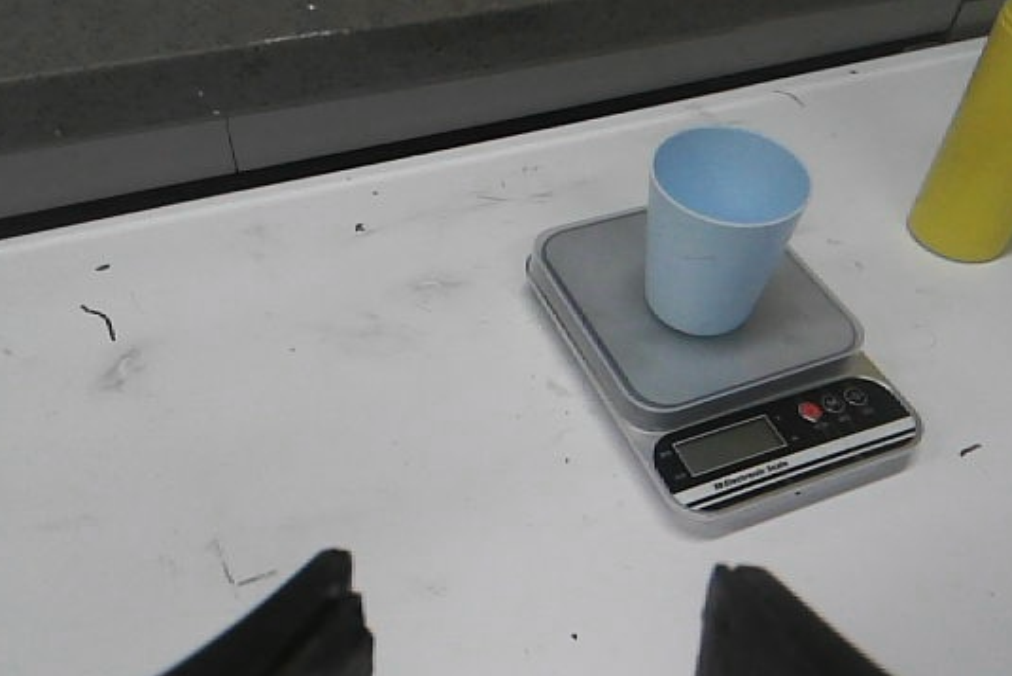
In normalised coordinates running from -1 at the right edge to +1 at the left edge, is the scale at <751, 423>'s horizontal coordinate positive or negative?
negative
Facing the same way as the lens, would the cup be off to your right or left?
right
